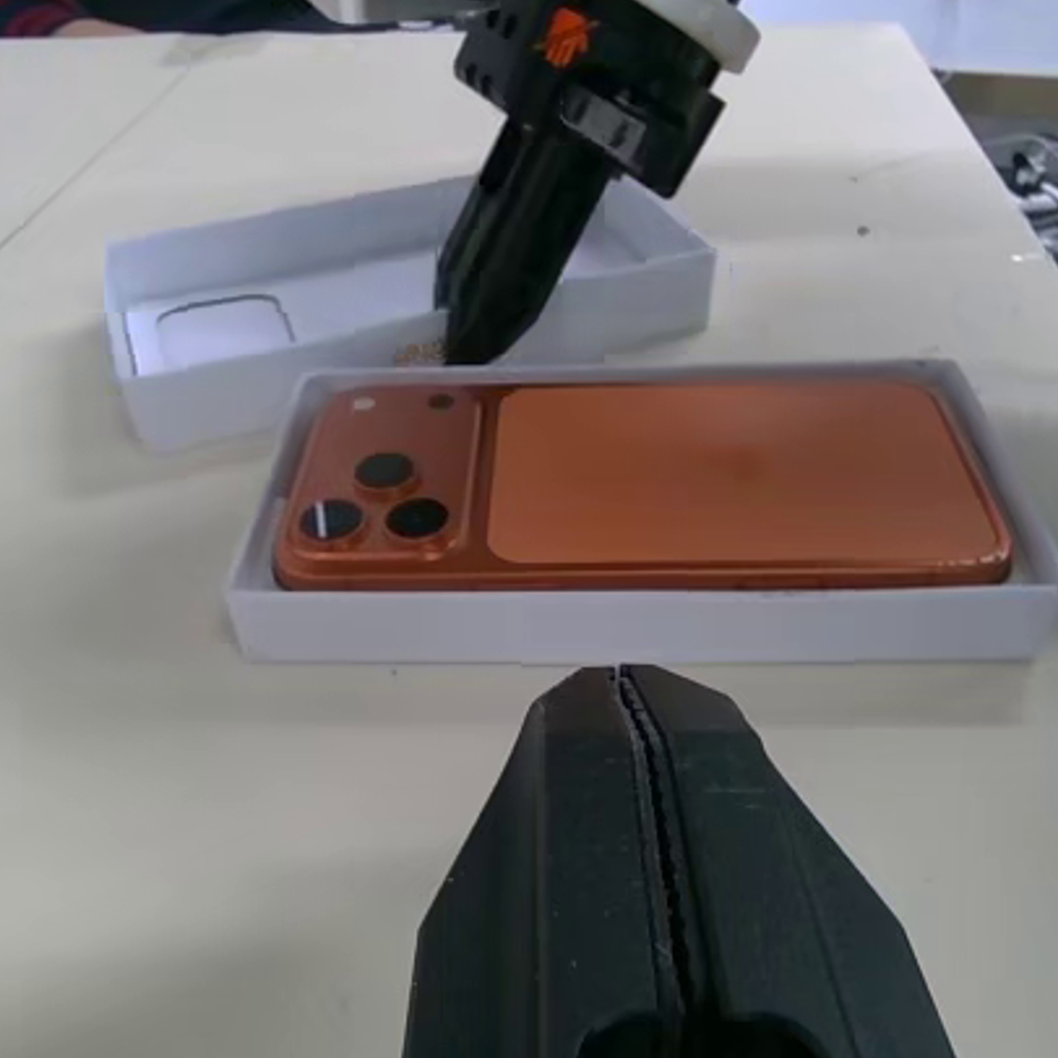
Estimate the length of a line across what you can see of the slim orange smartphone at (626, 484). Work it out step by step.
True span ≈ 15.5 cm
Endpoints: (292, 486), (985, 482)
Apparent span = √((985 - 292)² + (486 - 482)²) = 693 px
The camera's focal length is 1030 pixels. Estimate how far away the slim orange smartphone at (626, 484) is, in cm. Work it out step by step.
Depth = focal length · true span / apparent span = 1030 · 15.5 / 693 = 23.0 cm
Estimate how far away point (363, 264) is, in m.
0.362
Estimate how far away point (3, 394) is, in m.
0.318
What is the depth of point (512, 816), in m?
0.073
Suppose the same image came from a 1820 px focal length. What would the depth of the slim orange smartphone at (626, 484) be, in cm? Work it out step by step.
Depth = focal length · true span / apparent span = 1820 · 15.5 / 693 = 40.7 cm
